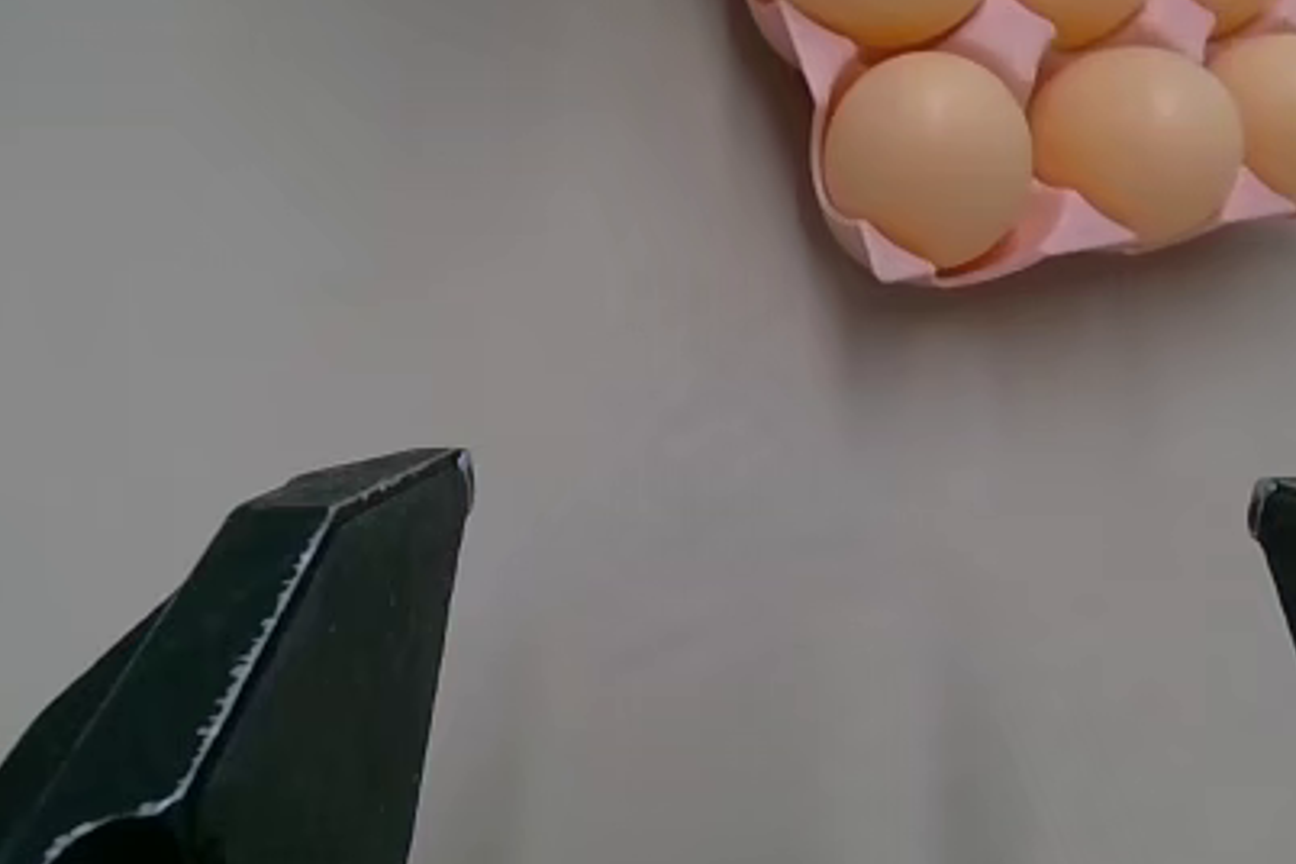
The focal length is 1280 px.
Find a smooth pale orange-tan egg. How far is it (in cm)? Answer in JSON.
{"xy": [1133, 127], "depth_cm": 24.4}
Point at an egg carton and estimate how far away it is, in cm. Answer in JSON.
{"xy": [1004, 37], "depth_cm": 24.7}
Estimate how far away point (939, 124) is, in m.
0.224
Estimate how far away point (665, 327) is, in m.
0.231
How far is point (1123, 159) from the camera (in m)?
0.243
